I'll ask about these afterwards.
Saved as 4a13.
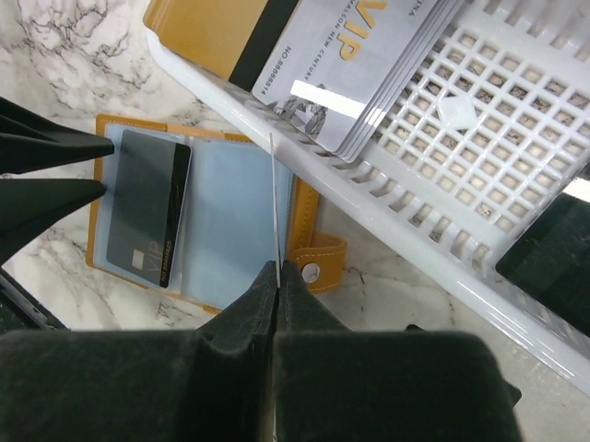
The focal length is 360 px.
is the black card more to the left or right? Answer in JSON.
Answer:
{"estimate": "left"}
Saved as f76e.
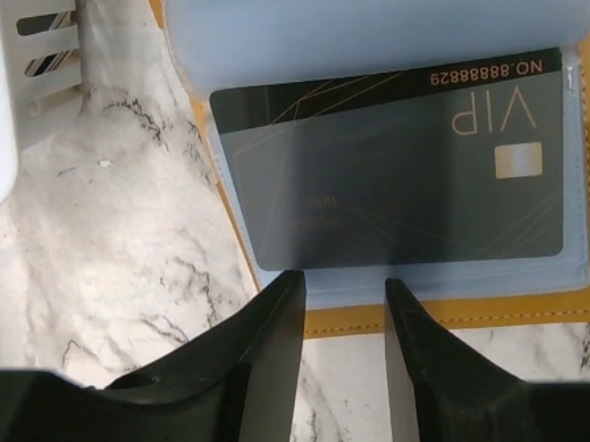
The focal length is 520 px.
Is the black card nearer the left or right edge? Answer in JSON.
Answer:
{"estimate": "right"}
